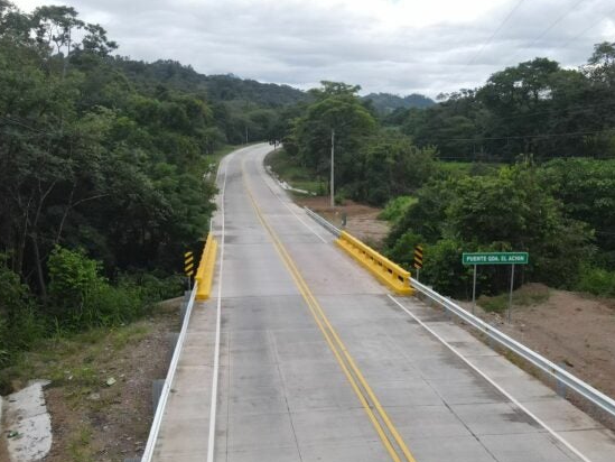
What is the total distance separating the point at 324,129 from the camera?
66.2 metres

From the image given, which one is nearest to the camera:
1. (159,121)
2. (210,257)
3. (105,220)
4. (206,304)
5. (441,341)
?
(441,341)

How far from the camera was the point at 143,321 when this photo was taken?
22.0m

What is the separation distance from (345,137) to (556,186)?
3689cm

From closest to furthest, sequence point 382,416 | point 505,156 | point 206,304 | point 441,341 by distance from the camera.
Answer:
point 382,416 < point 441,341 < point 206,304 < point 505,156

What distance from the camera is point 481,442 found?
10145 mm

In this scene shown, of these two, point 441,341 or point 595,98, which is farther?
point 595,98

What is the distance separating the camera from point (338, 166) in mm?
66941

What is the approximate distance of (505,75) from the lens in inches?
3135

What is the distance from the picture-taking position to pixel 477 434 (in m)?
10.4

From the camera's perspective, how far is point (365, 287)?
74.7ft

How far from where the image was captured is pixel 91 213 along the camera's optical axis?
33298 millimetres

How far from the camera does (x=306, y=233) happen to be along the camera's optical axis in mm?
39222

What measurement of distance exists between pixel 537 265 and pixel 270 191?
44374 millimetres

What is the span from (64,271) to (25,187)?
8.02m

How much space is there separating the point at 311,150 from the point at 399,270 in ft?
157

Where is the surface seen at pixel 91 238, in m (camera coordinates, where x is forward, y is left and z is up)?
(30.89, 10.60, -0.36)

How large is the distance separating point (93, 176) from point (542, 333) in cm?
1911

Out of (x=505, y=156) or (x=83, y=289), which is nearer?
(x=83, y=289)

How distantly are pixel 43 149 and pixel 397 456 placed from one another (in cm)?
2002

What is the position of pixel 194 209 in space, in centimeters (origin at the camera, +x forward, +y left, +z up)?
(3527, 634, 122)

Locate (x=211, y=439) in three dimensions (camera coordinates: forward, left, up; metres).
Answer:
(10.37, 1.59, -3.44)
